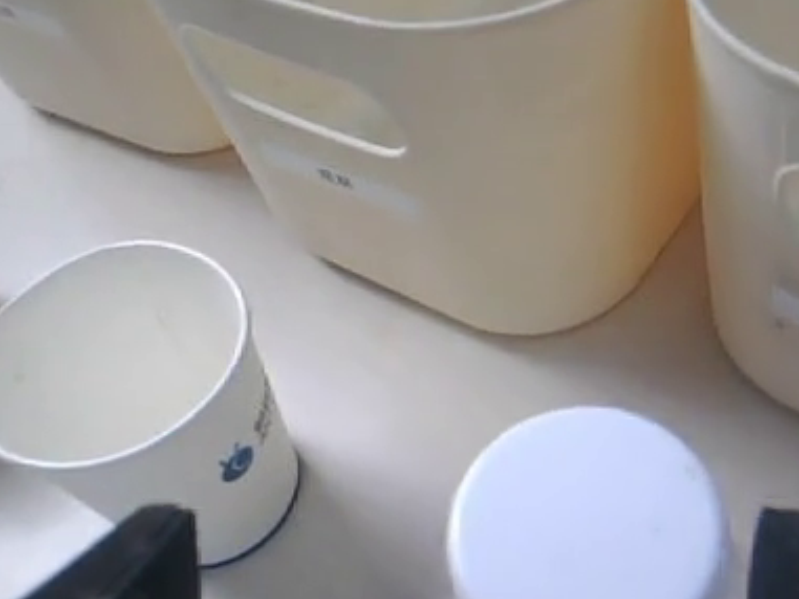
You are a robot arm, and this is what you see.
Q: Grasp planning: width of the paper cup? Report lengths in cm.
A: 9.6 cm
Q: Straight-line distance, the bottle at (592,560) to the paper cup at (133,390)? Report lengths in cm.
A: 22.6 cm
